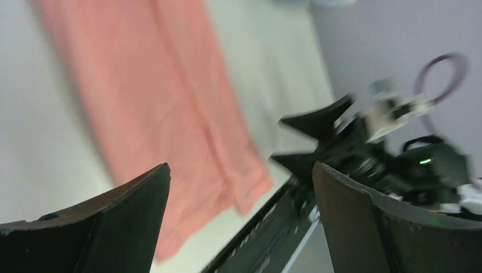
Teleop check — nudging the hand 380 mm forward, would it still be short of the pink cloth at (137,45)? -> No.
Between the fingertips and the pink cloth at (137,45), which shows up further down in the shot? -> The fingertips.
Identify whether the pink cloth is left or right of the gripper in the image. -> left
